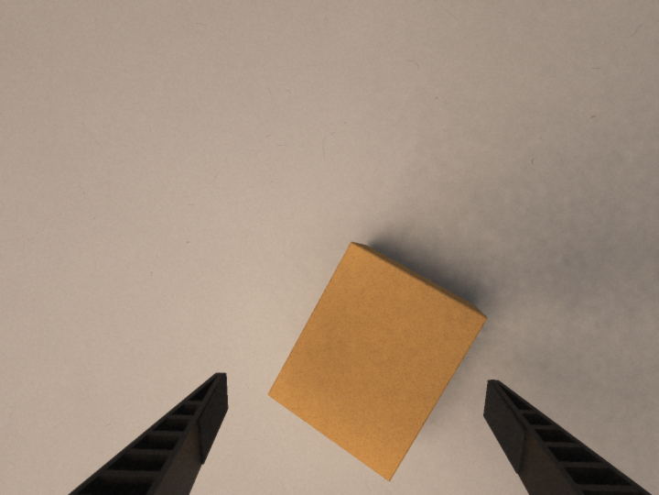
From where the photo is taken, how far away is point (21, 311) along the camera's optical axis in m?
0.34

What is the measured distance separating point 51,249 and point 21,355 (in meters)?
0.10

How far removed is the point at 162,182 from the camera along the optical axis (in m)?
0.30

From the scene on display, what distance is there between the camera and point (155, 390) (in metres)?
0.30

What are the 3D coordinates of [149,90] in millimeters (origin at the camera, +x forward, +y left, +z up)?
(309, 148, 129)

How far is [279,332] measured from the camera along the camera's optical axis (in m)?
0.27

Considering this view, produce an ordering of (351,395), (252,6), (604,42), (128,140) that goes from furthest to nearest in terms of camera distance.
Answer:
(128,140) → (252,6) → (604,42) → (351,395)

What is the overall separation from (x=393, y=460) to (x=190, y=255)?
203 mm

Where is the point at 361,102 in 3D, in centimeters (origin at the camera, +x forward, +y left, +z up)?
(26.4, -2.2, 10.2)

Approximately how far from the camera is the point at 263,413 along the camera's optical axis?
0.28 m

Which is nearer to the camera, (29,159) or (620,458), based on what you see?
(620,458)

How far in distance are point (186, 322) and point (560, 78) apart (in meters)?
0.31

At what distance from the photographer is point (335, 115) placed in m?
0.27

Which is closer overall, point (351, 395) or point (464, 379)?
point (351, 395)

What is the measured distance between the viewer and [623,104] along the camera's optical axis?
22.4 cm

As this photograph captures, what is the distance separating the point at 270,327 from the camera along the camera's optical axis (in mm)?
276

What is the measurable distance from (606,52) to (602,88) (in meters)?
0.02
